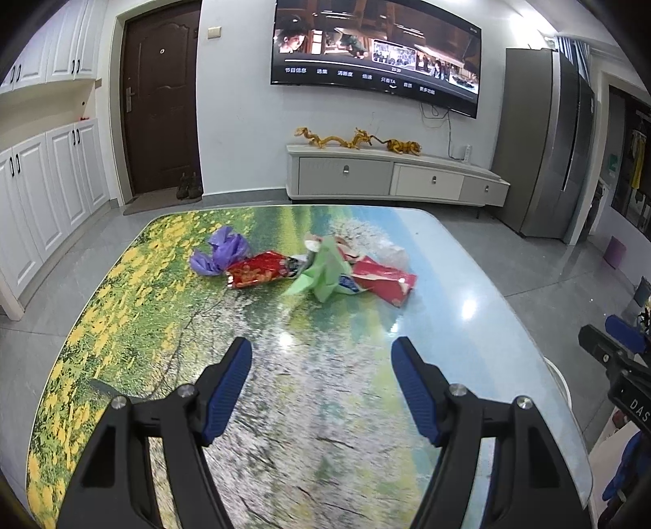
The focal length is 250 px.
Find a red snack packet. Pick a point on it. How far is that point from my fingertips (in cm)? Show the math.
Where the fingertips would meet: at (321, 339), depth ≈ 13.1 cm
Red snack packet: at (389, 283), depth ≈ 25.6 cm
Ahead = object depth − fingertip depth = 25.6 − 13.1 = 12.5 cm
Right of the fingertips ≈ 7.1 cm
Down from the fingertips ≈ -2.5 cm
Distance = √(ahead² + right² + down²) = √(12.5² + 7.1² + (-2.5)²) = 14.6 cm
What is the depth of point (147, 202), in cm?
174.1
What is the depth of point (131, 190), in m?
1.842
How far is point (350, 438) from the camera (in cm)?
15.4
